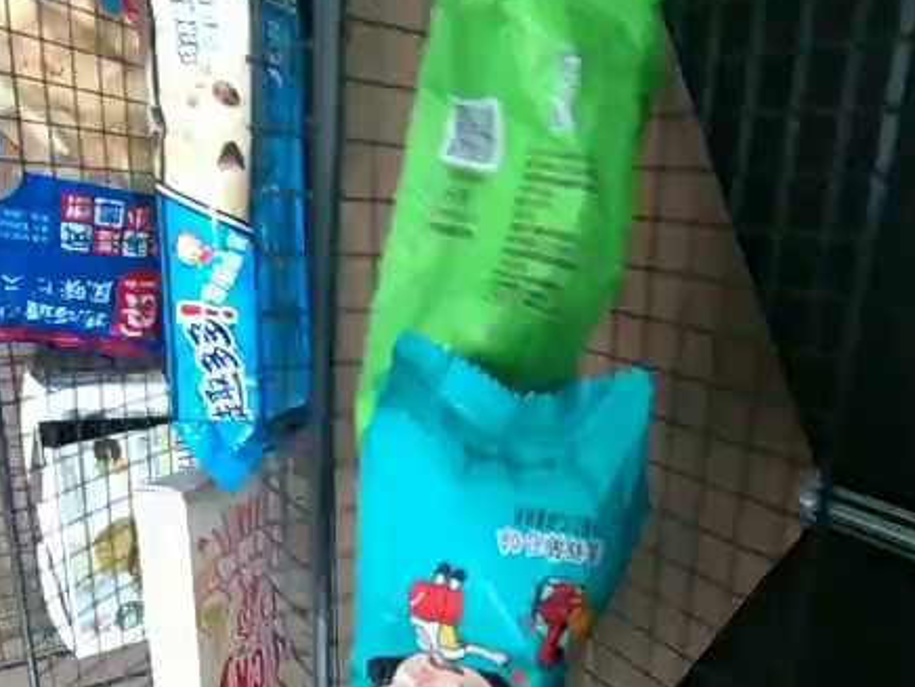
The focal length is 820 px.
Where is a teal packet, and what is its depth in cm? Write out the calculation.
Location: (502, 498)
Edges: (357, 563), (620, 576)
Apparent size = √((620 − 357)² + (576 − 563)²) = 263 px
Real size ≈ 5.0 cm
Distance = focal length × real size / apparent size = 820 × 5.0 / 263 = 15.6 cm
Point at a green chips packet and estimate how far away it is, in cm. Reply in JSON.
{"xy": [544, 64], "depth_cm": 16.9}
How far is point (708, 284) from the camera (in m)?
0.78
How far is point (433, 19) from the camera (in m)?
0.17
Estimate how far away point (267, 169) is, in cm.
30.8
